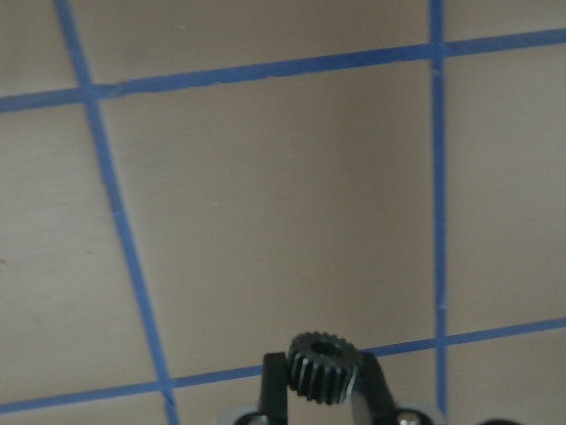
* **depth reading for the point at x=368, y=52:** 323 millimetres
* **3D dist the point at x=249, y=171 to the point at x=242, y=52:** 82 millimetres
* **Distance (the point at x=368, y=52, the point at x=8, y=198):** 271 millimetres
